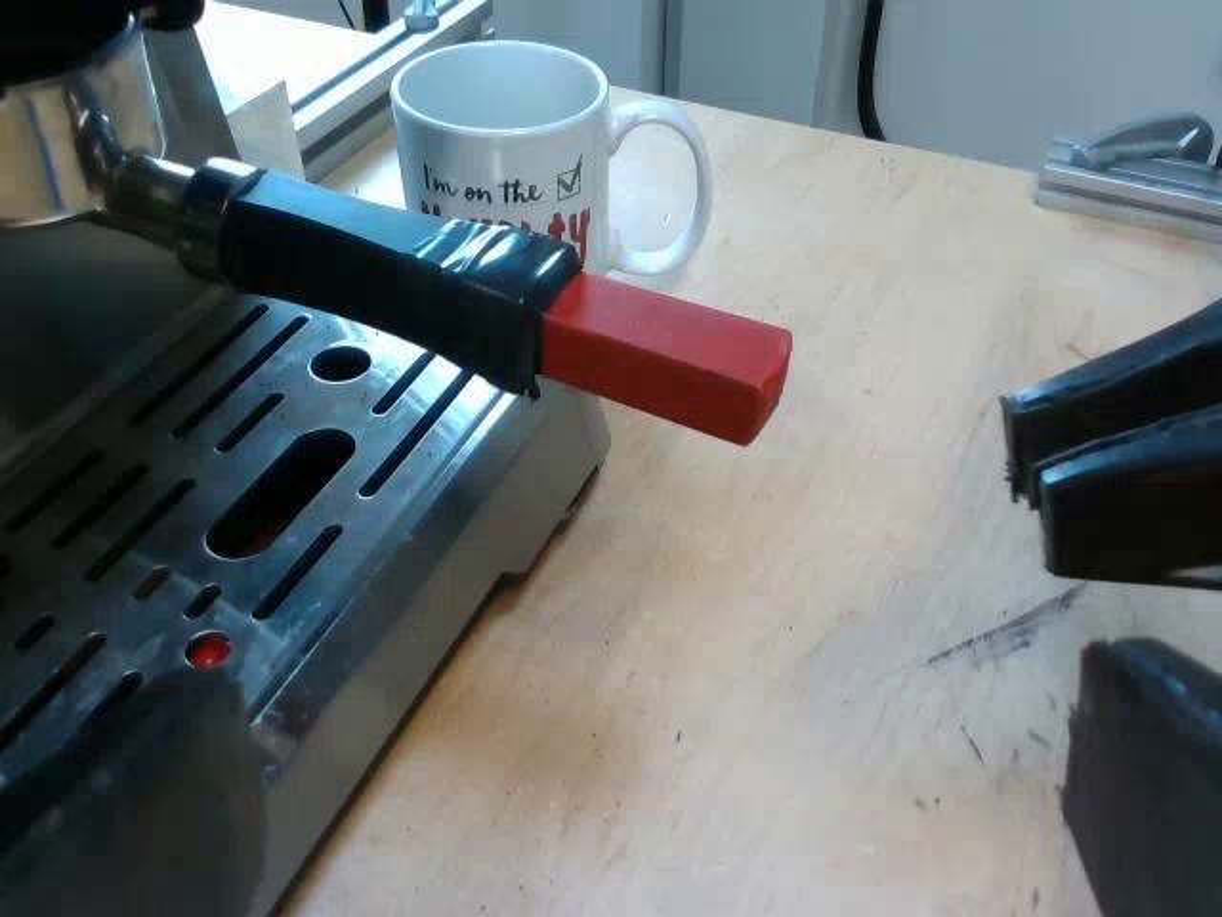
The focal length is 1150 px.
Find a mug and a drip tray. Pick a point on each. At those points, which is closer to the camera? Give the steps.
Mug: at (487, 163), depth: about 41.4 cm
Drip tray: at (287, 480), depth: about 33.6 cm
Comparison: 33.6 < 41.4
Answer: drip tray
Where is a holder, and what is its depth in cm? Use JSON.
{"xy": [411, 268], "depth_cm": 22.5}
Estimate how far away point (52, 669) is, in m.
0.277
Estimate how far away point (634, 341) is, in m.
0.218
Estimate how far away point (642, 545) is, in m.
0.391
